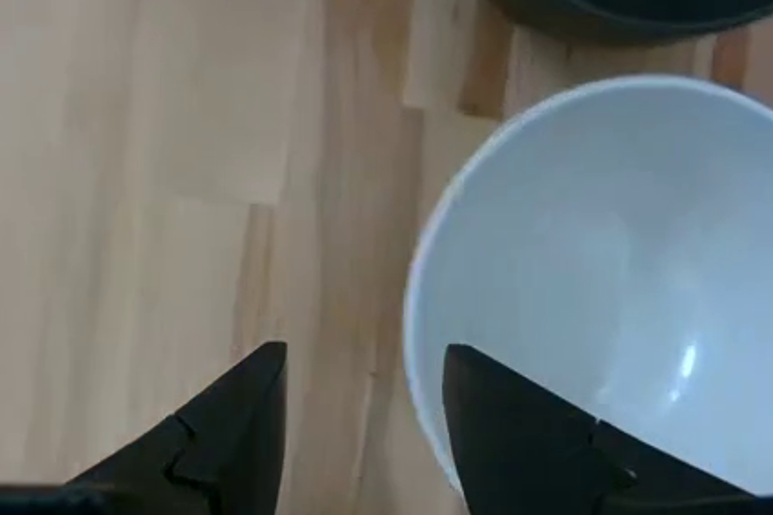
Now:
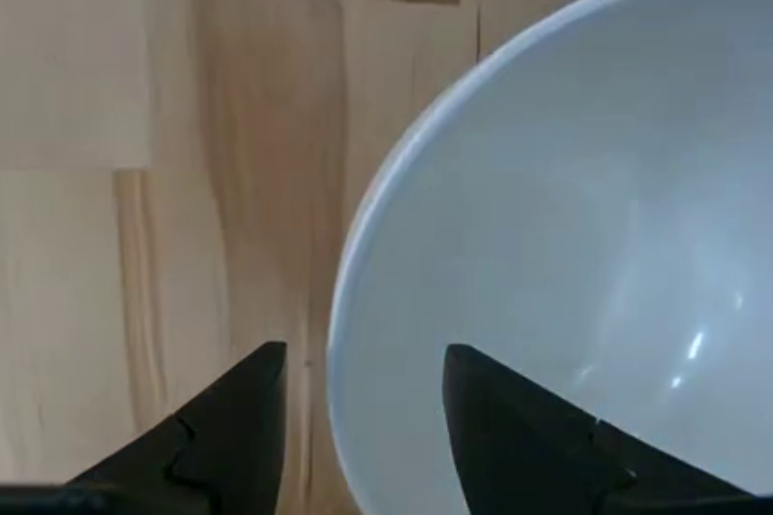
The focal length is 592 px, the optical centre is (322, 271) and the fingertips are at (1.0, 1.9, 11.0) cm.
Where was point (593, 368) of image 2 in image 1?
[608, 387]
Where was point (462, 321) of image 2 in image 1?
[501, 339]
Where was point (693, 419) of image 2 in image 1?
[688, 426]
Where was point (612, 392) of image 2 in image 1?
[619, 405]
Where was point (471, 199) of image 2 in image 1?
[509, 243]
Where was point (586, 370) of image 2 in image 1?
[603, 389]
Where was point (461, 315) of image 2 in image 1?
[499, 334]
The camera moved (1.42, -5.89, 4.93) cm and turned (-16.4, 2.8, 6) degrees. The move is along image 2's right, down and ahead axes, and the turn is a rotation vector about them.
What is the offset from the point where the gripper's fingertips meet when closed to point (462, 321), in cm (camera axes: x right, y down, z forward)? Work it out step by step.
Same point in image 1: (501, 339)
Lens distortion: small
With the camera's turn undone = (501, 339) rotated by (16.4, -2.8, -6) degrees = (469, 151)
Disparity in y = 151 - 321 = -170 px
Pixels from centre = 151 - 271 = -120 px
Depth = (focal length · move down - pixels from centre · move ahead) / disparity = (592 · (-5.89) - (-120) · 4.93) / (-170) = (-3486.88 - (-591.6)) / (-170) = -2895.28 / (-170) = 17.0 cm
Right of the camera = (x - centre x) · depth / focal length = (462 - 322) · 17.0 / 592 = 4.0 cm
Down from the camera = (y - centre y) · depth / focal length = (321 - 271) · 17.0 / 592 = 1.4 cm
Offset = (right, down, depth) - fingertips = (4.0, 1.4, 17.0) - (1.0, 1.9, 11.0) = (3.0, -0.5, 6.0) cm
Between the fingers? no
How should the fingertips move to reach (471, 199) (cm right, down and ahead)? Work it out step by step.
Same point in image 1: (509, 243)
Lens distortion: small
With the camera's turn undone = (509, 243) rotated by (16.4, -2.8, -6) degrees = (475, 48)
Disparity in y = 48 - 199 = -151 px
Pixels from centre = 48 - 271 = -223 px
Depth = (focal length · move down - pixels from centre · move ahead) / disparity = (592 · (-5.89) - (-223) · 4.93) / (-151) = (-3486.88 - (-1099.39)) / (-151) = -2387.49 / (-151) = 15.8 cm
Right of the camera = (x - centre x) · depth / focal length = (471 - 322) · 15.8 / 592 = 4.0 cm
Down from the camera = (y - centre y) · depth / focal length = (199 - 271) · 15.8 / 592 = -1.9 cm
Offset = (right, down, depth) - fingertips = (4.0, -1.9, 15.8) - (1.0, 1.9, 11.0) = (3.0, -3.8, 4.8) cm
Between the fingers? no
